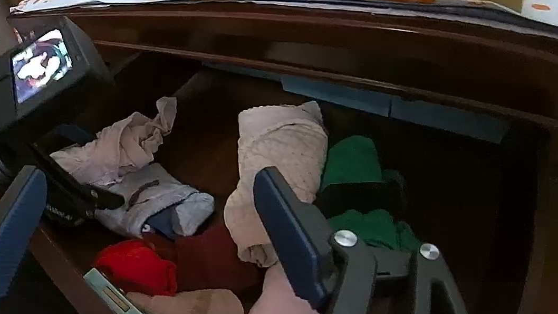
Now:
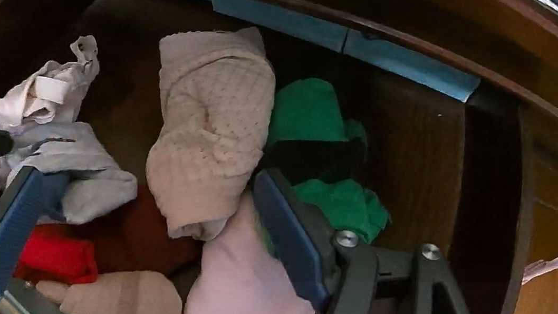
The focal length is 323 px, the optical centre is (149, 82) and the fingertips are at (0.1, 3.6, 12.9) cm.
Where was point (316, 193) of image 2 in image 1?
[349, 220]
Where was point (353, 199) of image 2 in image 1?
[382, 224]
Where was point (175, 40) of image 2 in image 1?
[250, 113]
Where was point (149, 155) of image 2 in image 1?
[227, 201]
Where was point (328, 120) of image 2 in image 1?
[368, 167]
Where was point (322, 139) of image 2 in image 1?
[363, 181]
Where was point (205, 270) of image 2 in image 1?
[265, 289]
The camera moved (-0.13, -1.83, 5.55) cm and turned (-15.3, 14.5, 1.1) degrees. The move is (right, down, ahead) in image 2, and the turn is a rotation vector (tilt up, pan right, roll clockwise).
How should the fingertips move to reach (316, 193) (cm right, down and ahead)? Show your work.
In image 1: (349, 220)
Lens distortion: too large to triangulate
Depth ≈ 12.5 cm
Right of the camera ≈ 7.5 cm
Down from the camera ≈ 5.0 cm
From the fingertips = (right, down, depth) − fingertips = (7.5, 5.0, 12.5) − (0.1, 3.6, 12.9) = (7.4, 1.4, -0.4) cm
Would the fingertips close on that exact spot? no
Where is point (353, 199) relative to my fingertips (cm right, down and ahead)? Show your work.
In image 1: (382, 224)
Lens distortion: too large to triangulate
Depth ≈ 11.9 cm
Right of the camera ≈ 9.4 cm
Down from the camera ≈ 5.3 cm
From the fingertips = (right, down, depth) − fingertips = (9.4, 5.3, 11.9) − (0.1, 3.6, 12.9) = (9.3, 1.7, -1.0) cm
Would the fingertips close on that exact spot? no
